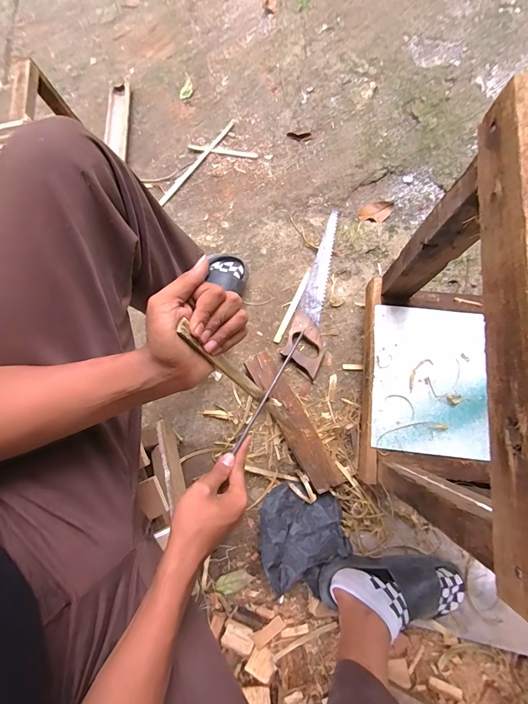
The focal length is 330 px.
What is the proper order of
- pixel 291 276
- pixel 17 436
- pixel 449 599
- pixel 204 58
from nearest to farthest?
pixel 17 436 < pixel 449 599 < pixel 291 276 < pixel 204 58

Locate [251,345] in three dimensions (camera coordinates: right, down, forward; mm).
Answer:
(-31, -16, 814)

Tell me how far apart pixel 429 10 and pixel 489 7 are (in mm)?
176

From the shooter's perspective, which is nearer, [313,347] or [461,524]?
[461,524]

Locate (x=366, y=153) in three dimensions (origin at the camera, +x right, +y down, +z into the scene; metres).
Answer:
(0.283, -0.547, 0.921)

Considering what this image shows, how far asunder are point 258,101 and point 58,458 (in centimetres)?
106.0

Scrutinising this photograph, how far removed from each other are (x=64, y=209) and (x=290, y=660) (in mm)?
871

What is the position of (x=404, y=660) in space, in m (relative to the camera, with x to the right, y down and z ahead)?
(0.274, 0.601, 0.650)

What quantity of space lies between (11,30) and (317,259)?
1237 millimetres

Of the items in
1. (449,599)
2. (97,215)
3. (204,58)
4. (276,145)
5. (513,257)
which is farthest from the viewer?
(204,58)

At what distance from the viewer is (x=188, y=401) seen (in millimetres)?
788

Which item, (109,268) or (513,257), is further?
(109,268)

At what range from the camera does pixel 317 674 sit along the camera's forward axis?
66.6 cm

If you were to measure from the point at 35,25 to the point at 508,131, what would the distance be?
1503mm

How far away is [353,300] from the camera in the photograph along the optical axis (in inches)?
32.20

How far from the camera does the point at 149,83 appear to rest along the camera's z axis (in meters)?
1.009

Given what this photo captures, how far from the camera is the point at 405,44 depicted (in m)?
0.993

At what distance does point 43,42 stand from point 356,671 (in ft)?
5.854

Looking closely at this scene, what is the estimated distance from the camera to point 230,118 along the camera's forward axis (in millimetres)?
963

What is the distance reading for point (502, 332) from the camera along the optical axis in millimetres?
261

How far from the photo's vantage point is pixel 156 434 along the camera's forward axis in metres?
0.710

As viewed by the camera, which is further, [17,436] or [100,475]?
[100,475]

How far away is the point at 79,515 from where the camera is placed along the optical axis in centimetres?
35.7
